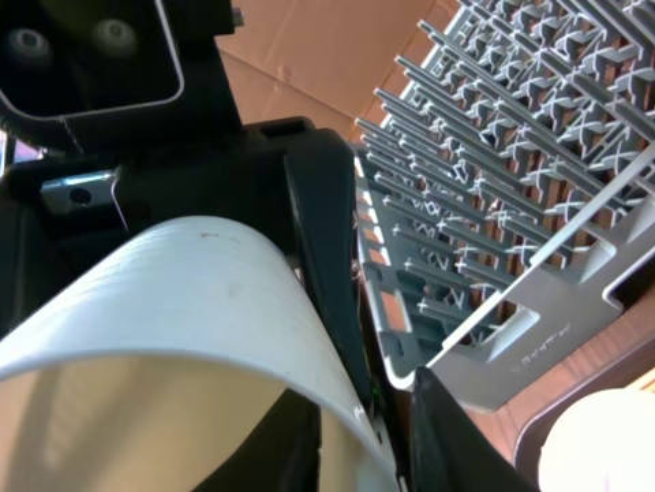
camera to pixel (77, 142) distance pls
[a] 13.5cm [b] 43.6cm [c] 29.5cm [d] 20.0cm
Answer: [a]
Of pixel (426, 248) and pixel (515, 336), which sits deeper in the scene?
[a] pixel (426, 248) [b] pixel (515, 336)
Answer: [a]
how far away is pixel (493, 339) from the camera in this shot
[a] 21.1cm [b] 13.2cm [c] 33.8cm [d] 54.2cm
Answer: [c]
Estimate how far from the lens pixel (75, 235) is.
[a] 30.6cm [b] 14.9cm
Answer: [b]
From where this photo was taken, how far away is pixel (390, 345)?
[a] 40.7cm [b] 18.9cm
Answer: [a]
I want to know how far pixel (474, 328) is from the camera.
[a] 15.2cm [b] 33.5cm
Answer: [b]
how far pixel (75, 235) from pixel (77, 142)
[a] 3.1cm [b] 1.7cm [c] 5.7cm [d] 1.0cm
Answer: [a]
